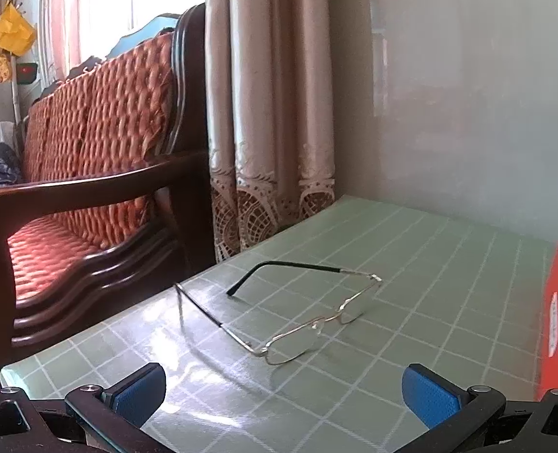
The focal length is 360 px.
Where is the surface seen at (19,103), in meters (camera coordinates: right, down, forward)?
(-1.572, -0.822, 1.706)

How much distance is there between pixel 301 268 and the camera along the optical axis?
13.76 inches

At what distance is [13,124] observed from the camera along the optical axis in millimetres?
1695

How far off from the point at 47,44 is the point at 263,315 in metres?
1.893

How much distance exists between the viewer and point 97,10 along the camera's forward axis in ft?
4.175

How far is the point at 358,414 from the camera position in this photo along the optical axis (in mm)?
182

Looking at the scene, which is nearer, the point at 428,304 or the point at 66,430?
the point at 66,430

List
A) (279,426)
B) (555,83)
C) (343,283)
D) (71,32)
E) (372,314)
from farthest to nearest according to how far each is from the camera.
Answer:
(71,32) → (555,83) → (343,283) → (372,314) → (279,426)

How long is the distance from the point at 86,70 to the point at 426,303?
1230 millimetres

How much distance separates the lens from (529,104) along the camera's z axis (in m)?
0.402

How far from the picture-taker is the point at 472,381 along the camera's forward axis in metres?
0.196

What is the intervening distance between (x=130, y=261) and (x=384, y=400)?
56.4 cm

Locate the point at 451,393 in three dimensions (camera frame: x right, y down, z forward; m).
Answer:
(0.052, 0.048, 0.091)

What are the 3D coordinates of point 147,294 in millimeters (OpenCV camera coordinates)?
(-247, 122, 640)

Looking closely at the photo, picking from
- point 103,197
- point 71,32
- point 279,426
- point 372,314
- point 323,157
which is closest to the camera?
point 279,426

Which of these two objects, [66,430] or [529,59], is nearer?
[66,430]

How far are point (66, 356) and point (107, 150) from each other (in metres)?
0.710

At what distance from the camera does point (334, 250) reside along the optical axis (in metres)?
0.390

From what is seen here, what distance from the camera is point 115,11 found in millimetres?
1170

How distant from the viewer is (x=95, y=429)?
0.215 ft

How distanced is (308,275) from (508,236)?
305 millimetres

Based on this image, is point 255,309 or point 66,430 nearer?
point 66,430

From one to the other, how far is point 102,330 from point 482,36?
591mm
